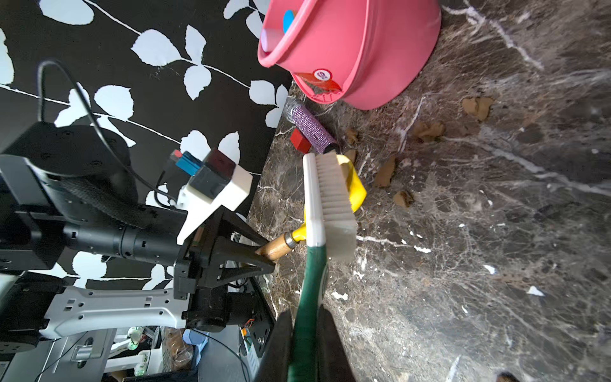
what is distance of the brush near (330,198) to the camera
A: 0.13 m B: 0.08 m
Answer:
A: 0.13 m
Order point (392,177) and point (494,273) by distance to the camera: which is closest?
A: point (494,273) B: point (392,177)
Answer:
A: point (494,273)
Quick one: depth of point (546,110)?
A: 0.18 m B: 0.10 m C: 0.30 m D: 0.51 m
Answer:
A: 0.18 m
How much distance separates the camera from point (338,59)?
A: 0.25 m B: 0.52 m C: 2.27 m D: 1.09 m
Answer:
A: 0.25 m
